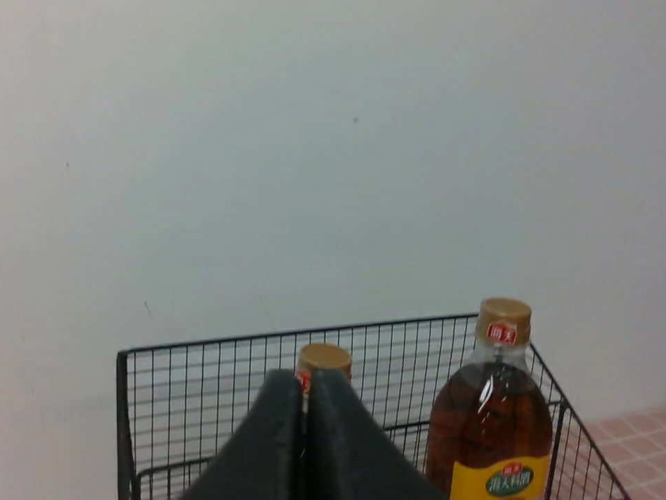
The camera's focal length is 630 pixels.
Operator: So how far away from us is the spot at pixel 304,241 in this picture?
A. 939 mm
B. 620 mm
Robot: B. 620 mm
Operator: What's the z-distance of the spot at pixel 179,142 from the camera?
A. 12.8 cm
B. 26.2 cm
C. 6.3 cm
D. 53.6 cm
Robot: D. 53.6 cm
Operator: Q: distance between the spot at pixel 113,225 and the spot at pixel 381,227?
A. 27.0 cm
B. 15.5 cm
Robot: A. 27.0 cm
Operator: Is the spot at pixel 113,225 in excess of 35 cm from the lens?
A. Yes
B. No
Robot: A. Yes
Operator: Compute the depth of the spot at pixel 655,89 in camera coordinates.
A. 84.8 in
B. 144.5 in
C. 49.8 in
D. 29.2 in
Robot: D. 29.2 in
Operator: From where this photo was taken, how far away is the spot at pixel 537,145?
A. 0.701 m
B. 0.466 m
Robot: A. 0.701 m
